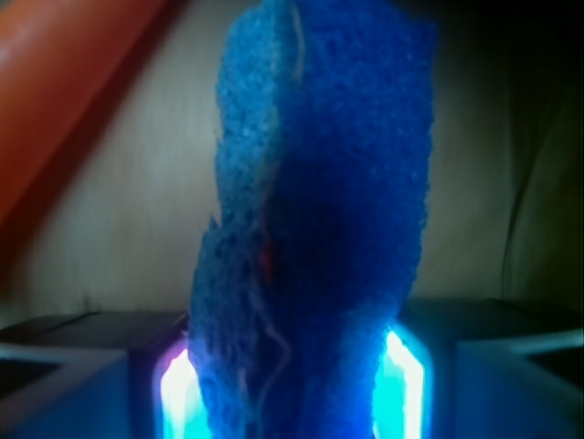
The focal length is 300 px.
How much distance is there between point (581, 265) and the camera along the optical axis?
0.075m
